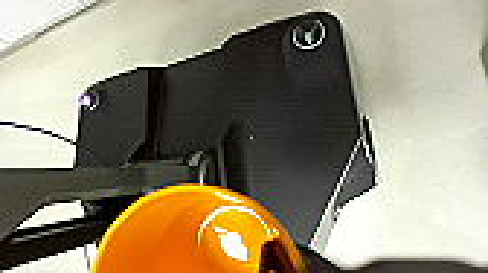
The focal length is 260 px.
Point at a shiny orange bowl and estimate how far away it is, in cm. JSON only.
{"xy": [190, 236], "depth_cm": 16.9}
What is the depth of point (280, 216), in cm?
40.9
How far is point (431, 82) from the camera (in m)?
0.625
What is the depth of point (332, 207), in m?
0.409
